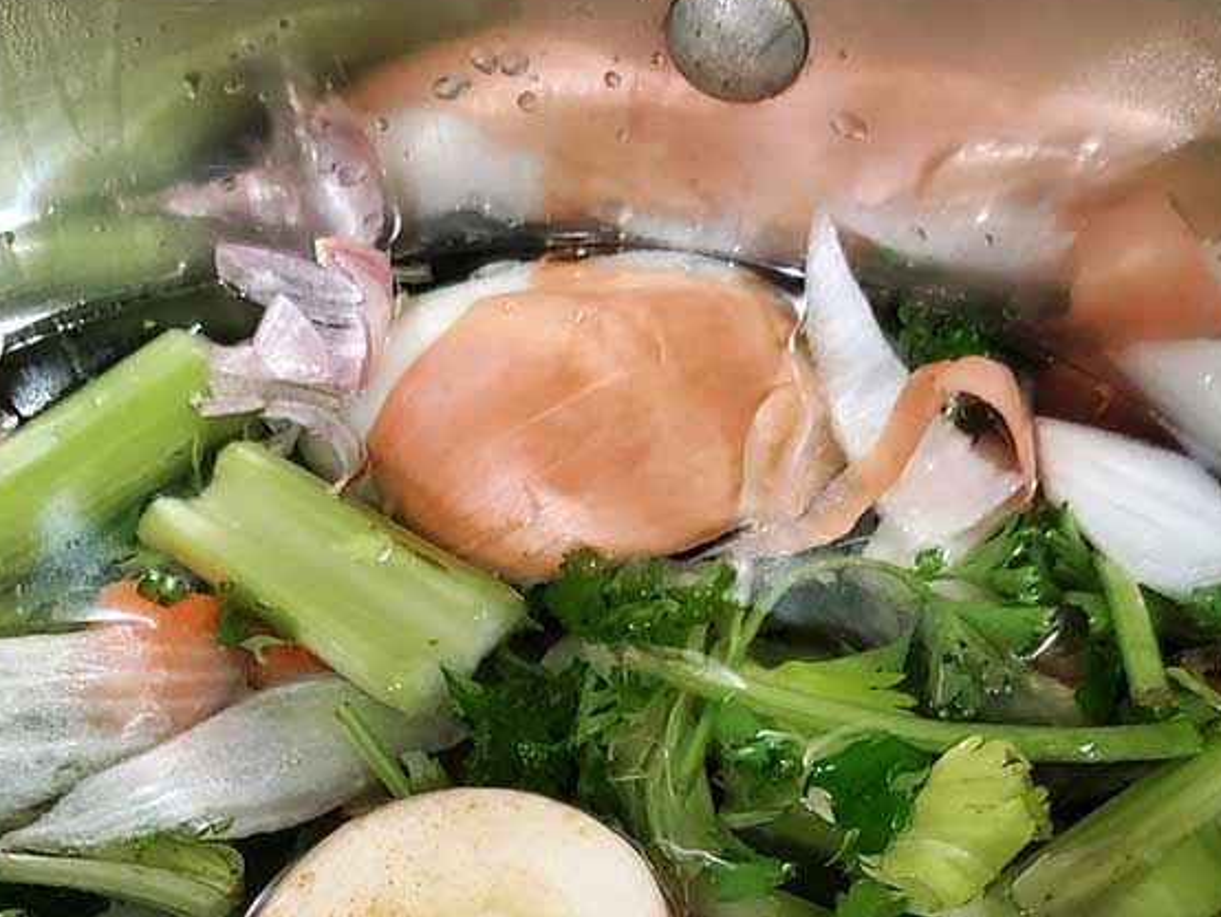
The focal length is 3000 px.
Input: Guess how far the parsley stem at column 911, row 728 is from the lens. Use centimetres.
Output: The depth is 31.8 cm.
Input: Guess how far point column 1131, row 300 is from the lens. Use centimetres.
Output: The depth is 34.4 cm.
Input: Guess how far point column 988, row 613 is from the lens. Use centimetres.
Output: The depth is 32.7 cm.
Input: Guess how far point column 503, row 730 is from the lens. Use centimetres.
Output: The depth is 32.4 cm.
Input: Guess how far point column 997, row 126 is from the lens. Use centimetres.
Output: The depth is 33.4 cm.
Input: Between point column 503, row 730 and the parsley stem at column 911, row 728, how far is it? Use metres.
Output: approx 0.044 m
